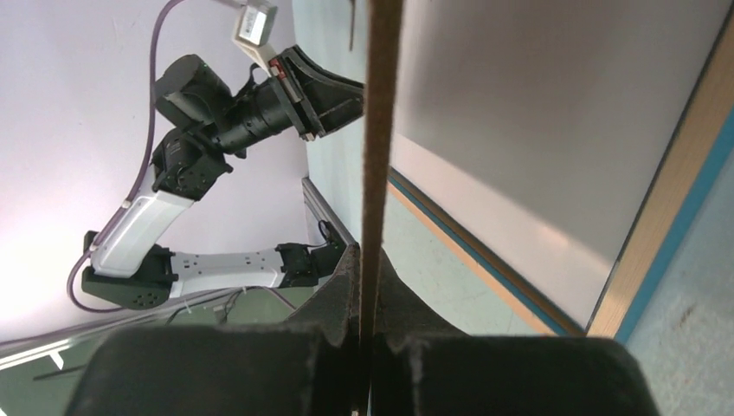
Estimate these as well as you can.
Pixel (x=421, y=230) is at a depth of 464 millimeters.
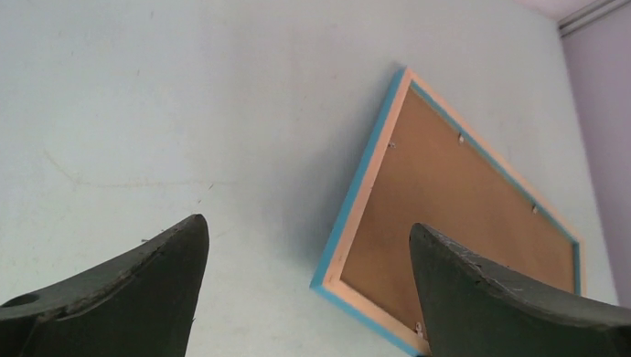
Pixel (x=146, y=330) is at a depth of 97 millimeters.
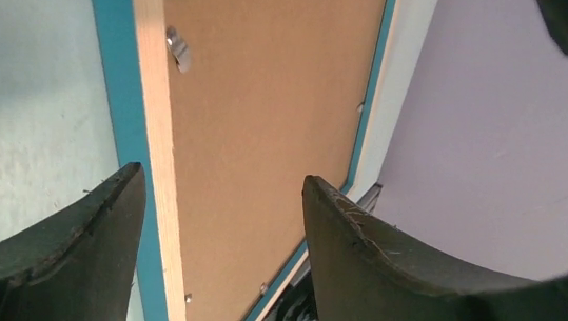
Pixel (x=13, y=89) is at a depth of 132 millimeters.
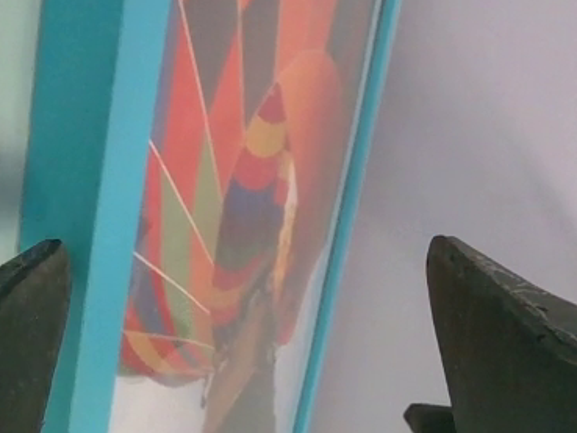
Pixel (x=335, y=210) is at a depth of 472 millimeters.
